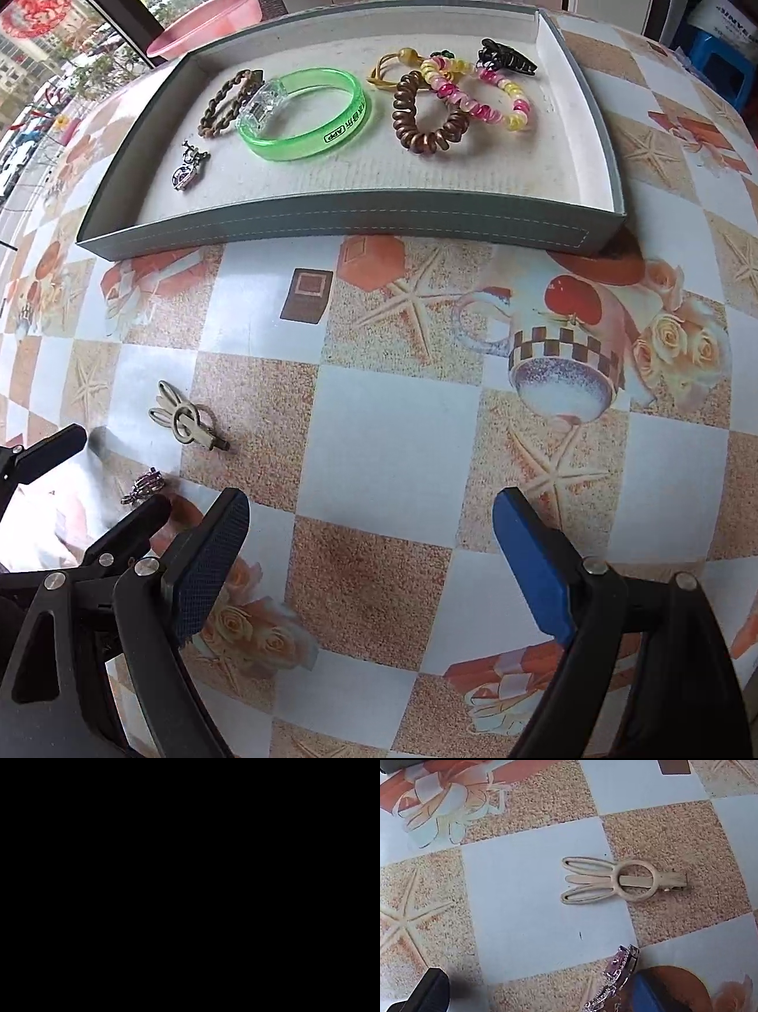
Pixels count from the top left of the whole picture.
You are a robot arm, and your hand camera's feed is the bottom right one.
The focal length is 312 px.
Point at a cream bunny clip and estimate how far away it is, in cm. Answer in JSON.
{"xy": [624, 880], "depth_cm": 13.0}
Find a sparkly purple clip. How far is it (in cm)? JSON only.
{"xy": [612, 985], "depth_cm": 11.8}
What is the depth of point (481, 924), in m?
0.129
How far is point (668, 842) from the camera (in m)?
0.138
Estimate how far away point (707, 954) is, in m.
0.124
